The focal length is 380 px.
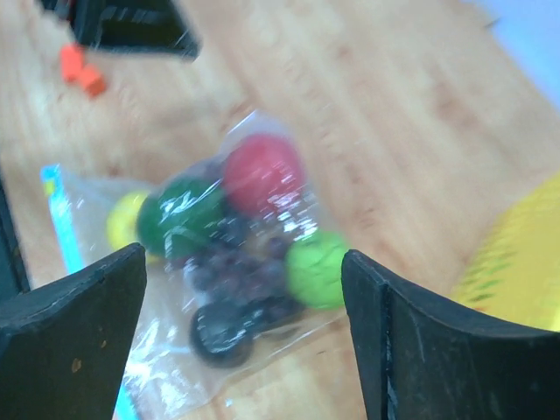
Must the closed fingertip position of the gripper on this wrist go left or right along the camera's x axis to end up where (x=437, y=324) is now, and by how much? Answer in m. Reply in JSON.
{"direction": "right", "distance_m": 0.045}

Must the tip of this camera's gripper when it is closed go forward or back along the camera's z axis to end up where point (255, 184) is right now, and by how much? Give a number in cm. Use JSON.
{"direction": "forward", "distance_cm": 18.8}

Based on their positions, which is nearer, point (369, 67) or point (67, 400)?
point (67, 400)

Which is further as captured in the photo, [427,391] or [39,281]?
[39,281]

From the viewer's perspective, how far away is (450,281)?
16.96 inches

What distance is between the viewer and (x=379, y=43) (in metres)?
0.549

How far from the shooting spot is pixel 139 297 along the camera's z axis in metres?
0.140

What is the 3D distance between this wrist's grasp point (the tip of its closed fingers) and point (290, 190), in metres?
0.194

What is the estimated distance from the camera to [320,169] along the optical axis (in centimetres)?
46.2

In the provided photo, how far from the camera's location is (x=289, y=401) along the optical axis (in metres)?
0.365

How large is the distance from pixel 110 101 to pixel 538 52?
60.1 centimetres

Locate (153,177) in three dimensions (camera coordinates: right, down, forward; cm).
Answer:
(-14.8, -3.9, 43.1)

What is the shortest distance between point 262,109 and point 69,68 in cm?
24.7

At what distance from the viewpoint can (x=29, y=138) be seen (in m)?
0.428

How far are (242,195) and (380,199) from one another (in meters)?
0.195

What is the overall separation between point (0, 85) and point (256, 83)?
1.067 ft

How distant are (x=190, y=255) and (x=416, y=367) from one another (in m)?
0.267

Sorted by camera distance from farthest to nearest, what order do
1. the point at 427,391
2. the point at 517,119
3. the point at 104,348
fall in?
the point at 517,119
the point at 104,348
the point at 427,391

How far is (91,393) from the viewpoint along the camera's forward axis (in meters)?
0.100

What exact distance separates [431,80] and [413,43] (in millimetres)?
68

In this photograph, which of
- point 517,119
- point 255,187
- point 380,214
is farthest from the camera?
point 517,119

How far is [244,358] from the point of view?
340 millimetres

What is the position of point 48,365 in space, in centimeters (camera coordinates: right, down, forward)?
(-5.1, 3.4, 7.9)

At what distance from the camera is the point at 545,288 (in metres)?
0.229

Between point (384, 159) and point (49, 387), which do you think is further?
point (384, 159)

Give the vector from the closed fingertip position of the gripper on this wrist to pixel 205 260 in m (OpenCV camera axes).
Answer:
(-0.052, 0.027, 0.181)

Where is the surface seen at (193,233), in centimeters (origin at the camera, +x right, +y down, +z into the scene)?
(-7.4, 2.0, 31.7)
